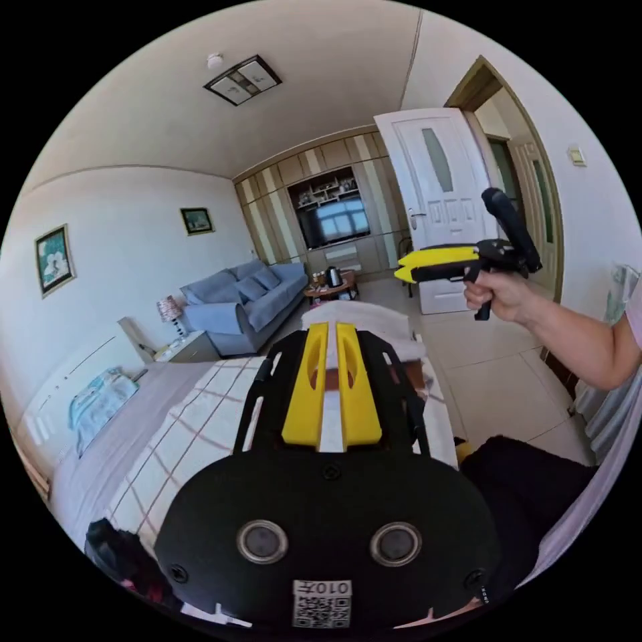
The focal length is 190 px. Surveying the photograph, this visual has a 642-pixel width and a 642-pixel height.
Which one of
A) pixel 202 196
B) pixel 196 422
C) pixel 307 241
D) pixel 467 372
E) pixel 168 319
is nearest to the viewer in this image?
pixel 196 422

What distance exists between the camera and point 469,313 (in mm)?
1651

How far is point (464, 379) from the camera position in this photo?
105.0 cm

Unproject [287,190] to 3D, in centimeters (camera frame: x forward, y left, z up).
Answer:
(294.0, 69.0, 257.3)

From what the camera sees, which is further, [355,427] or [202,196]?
[202,196]

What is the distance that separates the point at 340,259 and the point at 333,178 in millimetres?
1592

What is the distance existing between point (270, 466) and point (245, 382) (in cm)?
75.3

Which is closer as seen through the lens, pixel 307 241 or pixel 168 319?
pixel 168 319

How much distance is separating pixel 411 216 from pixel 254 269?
8.590 ft

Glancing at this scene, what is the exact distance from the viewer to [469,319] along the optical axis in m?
1.581

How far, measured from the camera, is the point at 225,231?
9.222 ft

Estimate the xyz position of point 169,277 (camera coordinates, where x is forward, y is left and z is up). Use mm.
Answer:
(1835, 1961, 629)

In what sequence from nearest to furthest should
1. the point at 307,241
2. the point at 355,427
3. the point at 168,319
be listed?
the point at 355,427, the point at 168,319, the point at 307,241

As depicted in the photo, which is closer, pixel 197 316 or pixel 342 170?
pixel 197 316

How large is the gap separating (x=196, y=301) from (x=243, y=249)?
1.813 meters

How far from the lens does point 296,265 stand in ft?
11.081

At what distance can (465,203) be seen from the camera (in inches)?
49.08

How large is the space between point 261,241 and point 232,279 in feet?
4.706

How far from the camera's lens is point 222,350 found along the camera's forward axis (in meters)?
2.023

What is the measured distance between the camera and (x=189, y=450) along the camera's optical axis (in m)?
0.440

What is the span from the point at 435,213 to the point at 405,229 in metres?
1.664

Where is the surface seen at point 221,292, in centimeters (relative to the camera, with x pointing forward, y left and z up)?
(228.3, 138.7, 46.4)

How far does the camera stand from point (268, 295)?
2.603 metres
